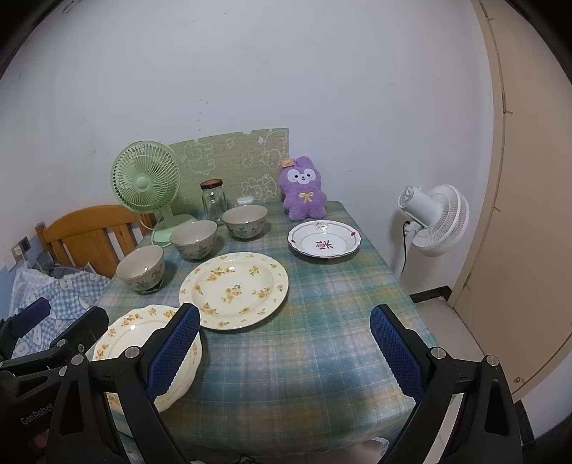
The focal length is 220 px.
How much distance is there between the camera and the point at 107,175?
657 mm

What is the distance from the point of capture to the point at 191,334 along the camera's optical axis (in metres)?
0.10

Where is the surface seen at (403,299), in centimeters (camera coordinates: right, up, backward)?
(22.4, -10.3, -36.3)

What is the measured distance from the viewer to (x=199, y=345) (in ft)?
0.90

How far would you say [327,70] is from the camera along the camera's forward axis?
0.56 meters

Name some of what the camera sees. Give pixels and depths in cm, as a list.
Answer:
- white fan (434, 220): 64.8 cm
- dark red flower (322, 244): 53.7 cm
- table (321, 357): 28.6 cm

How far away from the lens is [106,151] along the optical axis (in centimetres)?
60.7

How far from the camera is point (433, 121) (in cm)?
64.9

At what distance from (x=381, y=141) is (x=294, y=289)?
64.9cm

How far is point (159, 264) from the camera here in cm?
40.2

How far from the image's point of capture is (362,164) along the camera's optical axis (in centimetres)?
74.4

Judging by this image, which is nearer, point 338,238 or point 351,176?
point 338,238

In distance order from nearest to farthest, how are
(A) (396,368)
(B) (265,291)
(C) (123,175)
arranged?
(A) (396,368) < (B) (265,291) < (C) (123,175)

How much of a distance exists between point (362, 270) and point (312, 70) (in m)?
0.65

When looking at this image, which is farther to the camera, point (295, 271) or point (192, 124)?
point (192, 124)

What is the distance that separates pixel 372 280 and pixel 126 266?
54.1 cm

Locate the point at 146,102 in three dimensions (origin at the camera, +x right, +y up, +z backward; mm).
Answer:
(-491, 507, -548)

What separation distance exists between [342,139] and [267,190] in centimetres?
32.8
